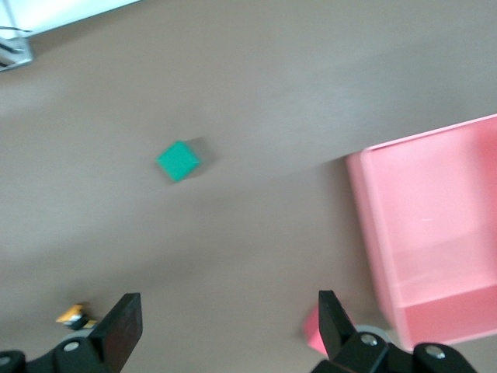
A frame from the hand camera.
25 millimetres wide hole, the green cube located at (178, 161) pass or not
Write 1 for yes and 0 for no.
0
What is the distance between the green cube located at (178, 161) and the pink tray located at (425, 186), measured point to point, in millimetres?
427 millimetres
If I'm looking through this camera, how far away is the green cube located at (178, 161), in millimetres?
480 millimetres
